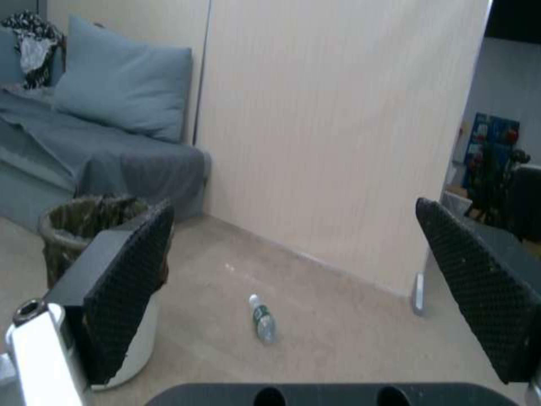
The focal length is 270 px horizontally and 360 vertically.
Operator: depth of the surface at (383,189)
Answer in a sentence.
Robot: I'd estimate 1.29 metres.
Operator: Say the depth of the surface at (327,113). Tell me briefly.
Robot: About 1.34 metres from the camera.
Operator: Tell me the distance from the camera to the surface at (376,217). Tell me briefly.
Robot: Approximately 1.32 metres.
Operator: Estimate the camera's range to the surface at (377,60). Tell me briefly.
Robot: Looks like 1.24 metres.
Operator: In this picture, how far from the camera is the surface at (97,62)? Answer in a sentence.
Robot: That's 1.43 metres.
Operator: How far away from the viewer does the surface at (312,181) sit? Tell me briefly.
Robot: Somewhere near 1.41 metres.
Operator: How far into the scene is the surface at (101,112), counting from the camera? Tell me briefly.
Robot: Estimated at 1.38 metres.
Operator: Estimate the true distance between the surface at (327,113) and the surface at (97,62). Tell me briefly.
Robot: approx 1.21 metres
